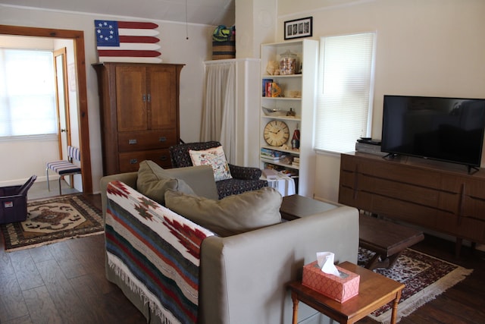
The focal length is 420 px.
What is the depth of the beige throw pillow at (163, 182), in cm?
265.0
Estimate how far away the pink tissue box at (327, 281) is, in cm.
181.4
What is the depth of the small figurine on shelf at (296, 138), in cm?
510.5
